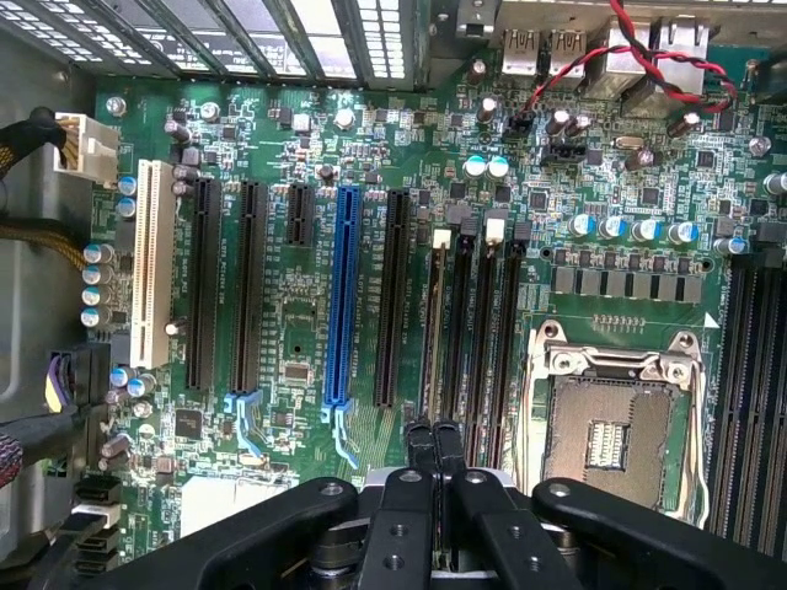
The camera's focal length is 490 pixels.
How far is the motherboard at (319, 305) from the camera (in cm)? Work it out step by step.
Actual size: about 27.2 cm
Endpoints: (84, 320), (729, 280)
Size in pixels = sqrt((729 - 84)^2 + (320 - 280)^2) = 646 px
Depth = focal length * actual size / size in pixels = 490 * 27.2 / 646 = 20.6 cm
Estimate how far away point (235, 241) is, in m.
0.210
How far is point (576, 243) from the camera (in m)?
0.201
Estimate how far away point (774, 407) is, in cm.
19.8
